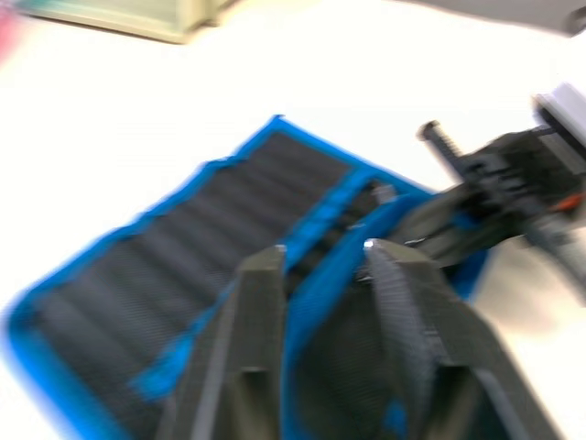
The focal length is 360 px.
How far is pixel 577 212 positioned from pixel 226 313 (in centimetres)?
17.0

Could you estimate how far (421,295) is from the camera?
69 millimetres

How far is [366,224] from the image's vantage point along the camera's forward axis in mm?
213

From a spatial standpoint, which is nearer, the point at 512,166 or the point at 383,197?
the point at 512,166

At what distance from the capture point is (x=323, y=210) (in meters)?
0.22

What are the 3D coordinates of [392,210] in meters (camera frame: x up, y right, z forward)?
(0.005, 0.060, 0.220)

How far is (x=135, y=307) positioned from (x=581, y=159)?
0.664 feet

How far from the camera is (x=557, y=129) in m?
0.14

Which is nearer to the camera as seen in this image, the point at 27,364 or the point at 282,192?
the point at 27,364

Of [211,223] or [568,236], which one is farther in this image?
[211,223]

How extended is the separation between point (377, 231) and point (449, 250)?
4.8 centimetres

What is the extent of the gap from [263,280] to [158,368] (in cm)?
10.3

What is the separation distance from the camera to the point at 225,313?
70mm

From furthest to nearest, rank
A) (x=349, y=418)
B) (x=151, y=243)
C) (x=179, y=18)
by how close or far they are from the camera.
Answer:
(x=179, y=18) > (x=151, y=243) > (x=349, y=418)

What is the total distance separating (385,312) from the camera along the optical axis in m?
0.08

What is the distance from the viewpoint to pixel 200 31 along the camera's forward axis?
1.232ft

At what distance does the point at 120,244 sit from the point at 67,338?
5.4cm

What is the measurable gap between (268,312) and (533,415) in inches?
1.76

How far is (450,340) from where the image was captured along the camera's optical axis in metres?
0.06

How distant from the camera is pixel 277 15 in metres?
0.43

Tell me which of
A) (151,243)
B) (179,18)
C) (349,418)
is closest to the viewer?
(349,418)

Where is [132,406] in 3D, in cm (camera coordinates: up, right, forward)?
(-7.4, -6.3, 13.9)

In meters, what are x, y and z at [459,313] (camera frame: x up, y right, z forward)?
(-0.017, 0.031, 0.066)
